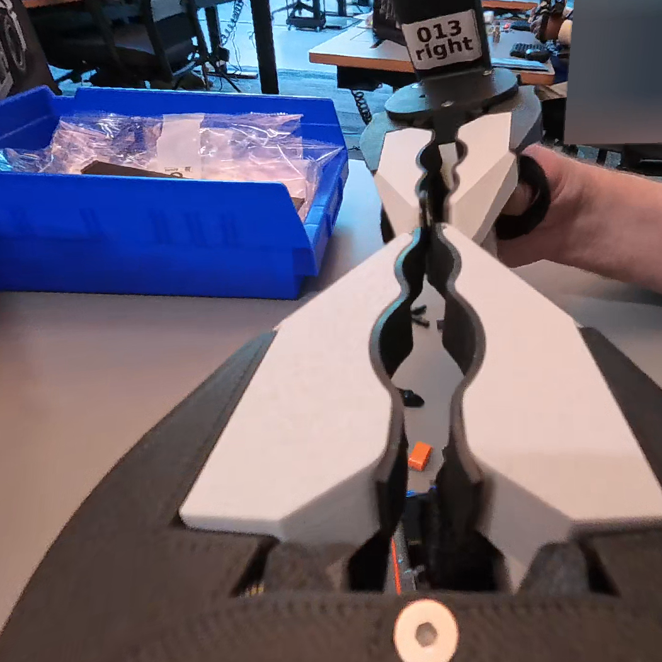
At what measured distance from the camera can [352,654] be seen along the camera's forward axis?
5.1 centimetres

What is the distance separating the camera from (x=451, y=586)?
0.721ft

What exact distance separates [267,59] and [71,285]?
1229mm

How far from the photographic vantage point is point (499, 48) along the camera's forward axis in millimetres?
1651

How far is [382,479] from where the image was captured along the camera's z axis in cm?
7.2

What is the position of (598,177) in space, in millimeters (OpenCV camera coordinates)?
(181, -105, 305)

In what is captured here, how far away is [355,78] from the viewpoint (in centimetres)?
164.0

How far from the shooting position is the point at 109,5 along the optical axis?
238.6cm

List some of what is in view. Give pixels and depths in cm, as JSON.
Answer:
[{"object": "blue bin", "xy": [87, 203], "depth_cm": 36.6}]

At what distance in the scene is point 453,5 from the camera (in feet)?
0.78

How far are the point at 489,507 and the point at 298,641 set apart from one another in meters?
0.03

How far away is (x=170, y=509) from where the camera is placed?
2.85 inches

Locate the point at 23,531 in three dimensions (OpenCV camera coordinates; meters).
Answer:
(-0.136, 0.090, 0.280)
